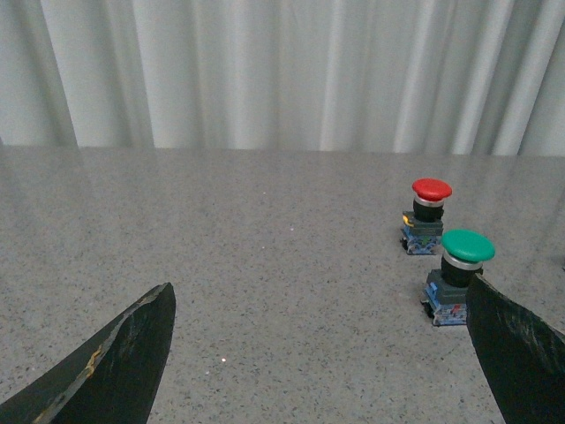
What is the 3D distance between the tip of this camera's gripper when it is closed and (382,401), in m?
0.171

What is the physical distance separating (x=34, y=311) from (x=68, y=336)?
5.0 cm

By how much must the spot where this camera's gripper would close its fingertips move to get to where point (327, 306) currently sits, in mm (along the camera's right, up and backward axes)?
(28, -58, -202)

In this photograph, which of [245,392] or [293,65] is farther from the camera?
[293,65]

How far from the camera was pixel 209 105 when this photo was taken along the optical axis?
25.19 inches

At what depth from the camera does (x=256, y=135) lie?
25.59 inches

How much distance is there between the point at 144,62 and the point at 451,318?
588 millimetres

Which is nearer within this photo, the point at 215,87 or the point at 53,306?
the point at 53,306

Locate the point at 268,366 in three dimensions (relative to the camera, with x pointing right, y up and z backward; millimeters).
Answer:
(-9, -106, -249)

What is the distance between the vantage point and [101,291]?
31.5cm

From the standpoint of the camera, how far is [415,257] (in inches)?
14.55

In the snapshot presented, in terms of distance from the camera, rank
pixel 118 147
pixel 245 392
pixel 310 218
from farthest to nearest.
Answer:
pixel 118 147 → pixel 310 218 → pixel 245 392

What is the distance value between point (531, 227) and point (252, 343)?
0.376 meters

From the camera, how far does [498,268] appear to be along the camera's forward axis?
35.5 centimetres

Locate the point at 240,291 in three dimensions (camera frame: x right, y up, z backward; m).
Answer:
(-0.037, -0.067, -0.317)

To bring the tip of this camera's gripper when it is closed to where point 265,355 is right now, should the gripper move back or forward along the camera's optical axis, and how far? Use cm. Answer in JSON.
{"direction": "forward", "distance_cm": 15.6}

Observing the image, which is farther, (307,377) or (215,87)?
(215,87)

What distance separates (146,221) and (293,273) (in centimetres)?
20.1

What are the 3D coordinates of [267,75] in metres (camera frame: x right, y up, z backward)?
(-0.024, 0.243, -0.604)

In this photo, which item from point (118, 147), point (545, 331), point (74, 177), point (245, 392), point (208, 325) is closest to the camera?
point (545, 331)

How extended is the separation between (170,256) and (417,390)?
0.254 metres

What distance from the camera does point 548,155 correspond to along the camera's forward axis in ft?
2.197

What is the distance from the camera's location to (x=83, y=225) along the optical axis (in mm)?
415

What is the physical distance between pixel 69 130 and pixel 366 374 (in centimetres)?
69.8

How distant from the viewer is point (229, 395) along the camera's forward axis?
229mm

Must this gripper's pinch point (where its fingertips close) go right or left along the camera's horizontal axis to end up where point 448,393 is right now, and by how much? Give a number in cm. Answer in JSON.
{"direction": "right", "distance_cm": 10.0}

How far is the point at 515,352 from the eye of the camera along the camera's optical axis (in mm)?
80
